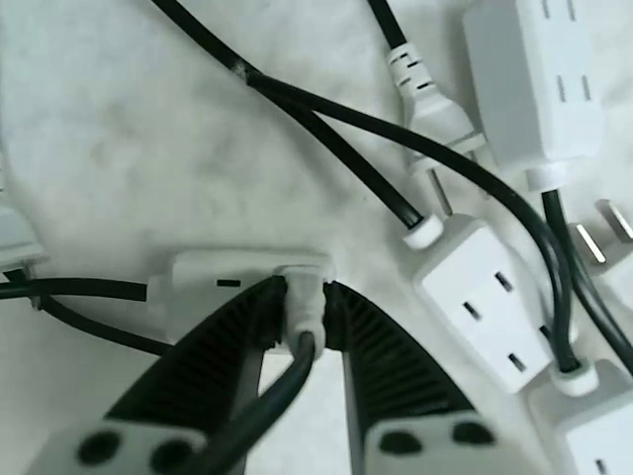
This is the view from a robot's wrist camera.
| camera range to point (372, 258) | 13.7 centimetres |
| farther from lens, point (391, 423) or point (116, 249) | point (116, 249) |
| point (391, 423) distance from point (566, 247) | 7.1 centimetres |
